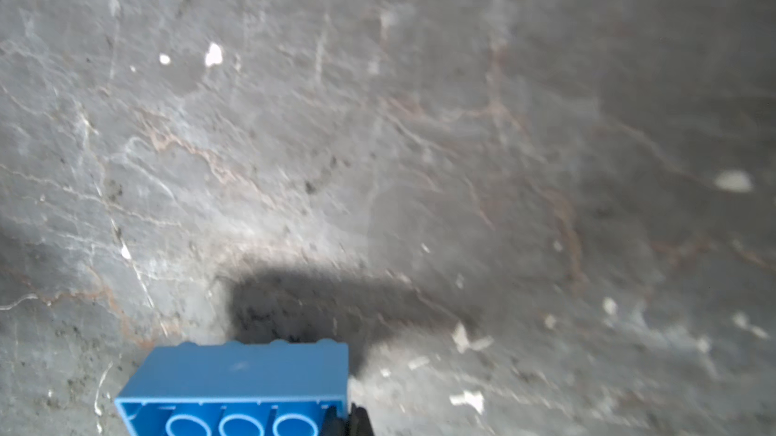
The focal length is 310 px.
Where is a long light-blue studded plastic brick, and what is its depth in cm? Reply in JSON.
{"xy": [176, 405], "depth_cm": 10.0}
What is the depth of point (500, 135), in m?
0.082
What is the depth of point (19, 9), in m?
0.097
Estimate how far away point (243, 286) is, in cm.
11.4
